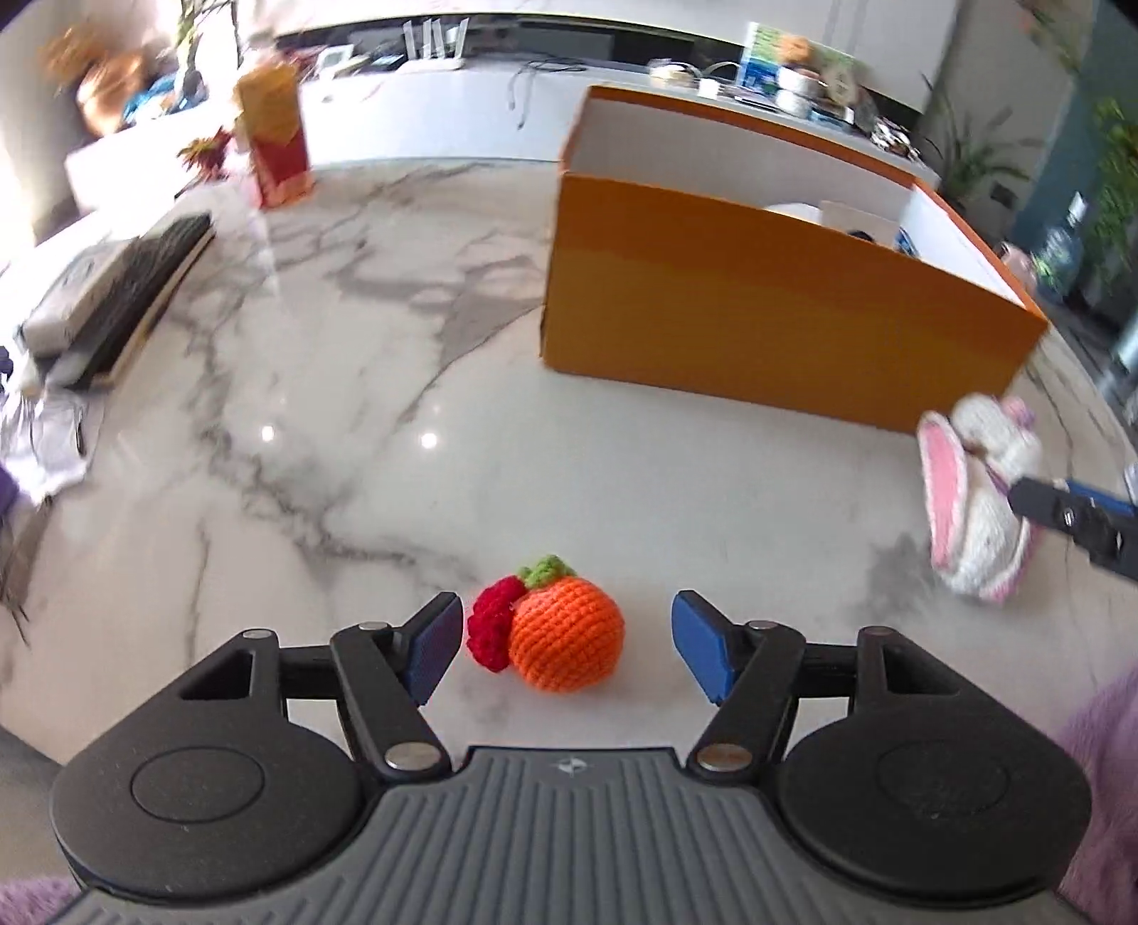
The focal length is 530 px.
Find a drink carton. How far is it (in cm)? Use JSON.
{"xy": [275, 142], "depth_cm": 35.3}
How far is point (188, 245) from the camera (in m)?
0.33
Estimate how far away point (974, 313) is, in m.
0.21
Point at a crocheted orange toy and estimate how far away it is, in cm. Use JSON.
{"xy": [565, 633], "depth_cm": 16.5}
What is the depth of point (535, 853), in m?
0.04
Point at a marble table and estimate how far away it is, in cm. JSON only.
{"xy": [297, 397], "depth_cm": 26.0}
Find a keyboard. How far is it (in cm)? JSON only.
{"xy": [141, 286], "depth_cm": 27.7}
